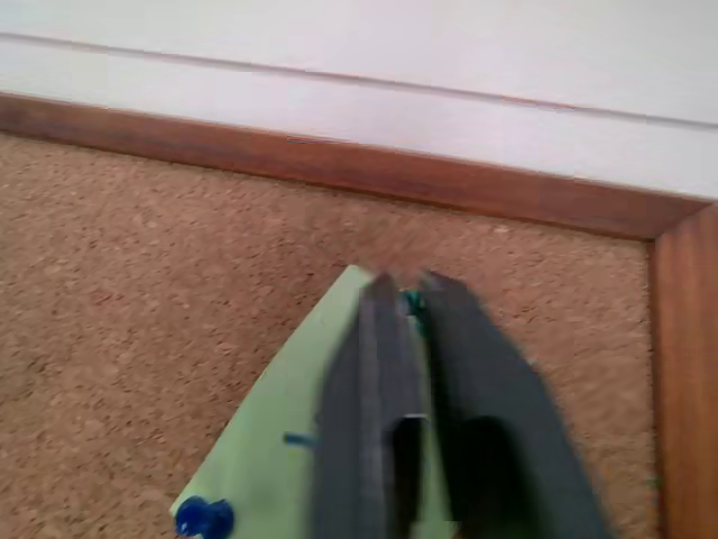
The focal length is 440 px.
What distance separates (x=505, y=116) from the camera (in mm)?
157

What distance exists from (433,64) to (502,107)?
0.112ft

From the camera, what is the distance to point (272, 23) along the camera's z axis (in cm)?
19.4

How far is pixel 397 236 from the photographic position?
0.409 ft

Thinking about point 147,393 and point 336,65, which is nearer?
point 147,393

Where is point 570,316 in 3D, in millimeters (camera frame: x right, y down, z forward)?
(54, 12, 109)

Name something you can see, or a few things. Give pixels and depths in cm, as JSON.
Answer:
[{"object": "blue pin", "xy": [202, 517], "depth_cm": 8.3}, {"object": "green note", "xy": [265, 450], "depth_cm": 9.8}]

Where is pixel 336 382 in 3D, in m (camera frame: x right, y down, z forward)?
(-0.003, 0.018, 0.069)

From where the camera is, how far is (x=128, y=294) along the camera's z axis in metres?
0.12

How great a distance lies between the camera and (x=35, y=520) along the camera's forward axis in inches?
3.74

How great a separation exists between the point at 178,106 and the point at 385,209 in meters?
0.10

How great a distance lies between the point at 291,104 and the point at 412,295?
106 millimetres

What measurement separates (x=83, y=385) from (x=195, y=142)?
0.08 meters

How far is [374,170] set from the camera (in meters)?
0.13

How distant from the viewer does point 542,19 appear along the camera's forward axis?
184 mm

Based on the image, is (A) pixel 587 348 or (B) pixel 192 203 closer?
(A) pixel 587 348

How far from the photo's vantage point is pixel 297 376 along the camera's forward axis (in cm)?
10.6

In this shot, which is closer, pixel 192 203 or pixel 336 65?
pixel 192 203
